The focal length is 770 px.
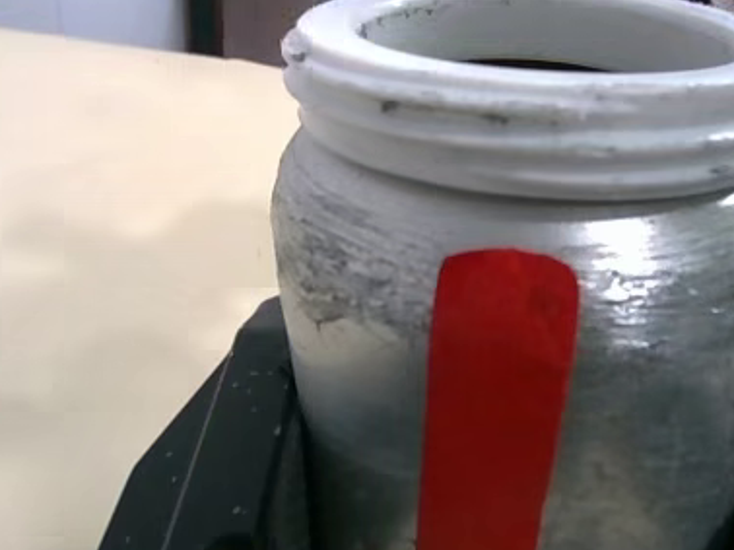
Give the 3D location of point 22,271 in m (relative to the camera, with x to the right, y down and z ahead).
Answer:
(-0.172, -0.002, 0.400)

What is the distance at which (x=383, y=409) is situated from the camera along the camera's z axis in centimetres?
6.0

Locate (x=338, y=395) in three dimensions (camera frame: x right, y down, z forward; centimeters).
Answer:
(-0.2, 1.0, 6.3)

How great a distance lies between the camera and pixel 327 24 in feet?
0.21

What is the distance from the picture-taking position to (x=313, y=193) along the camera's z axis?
0.06m

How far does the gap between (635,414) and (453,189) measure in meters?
0.02

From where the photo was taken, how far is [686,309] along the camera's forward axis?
5.4 centimetres

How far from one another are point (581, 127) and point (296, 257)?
25 millimetres

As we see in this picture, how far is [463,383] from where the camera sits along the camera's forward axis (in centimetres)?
5.6

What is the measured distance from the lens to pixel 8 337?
35.4cm

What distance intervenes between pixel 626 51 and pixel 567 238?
0.03 meters

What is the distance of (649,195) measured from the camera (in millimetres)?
54

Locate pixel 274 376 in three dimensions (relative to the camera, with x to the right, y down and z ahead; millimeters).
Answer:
(-8, 9, 72)

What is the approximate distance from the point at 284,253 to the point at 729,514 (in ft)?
0.14

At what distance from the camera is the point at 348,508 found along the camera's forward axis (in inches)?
2.62

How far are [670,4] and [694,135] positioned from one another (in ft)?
0.07

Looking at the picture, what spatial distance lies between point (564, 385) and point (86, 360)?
1.041 ft

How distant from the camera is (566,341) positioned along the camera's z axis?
0.177 feet
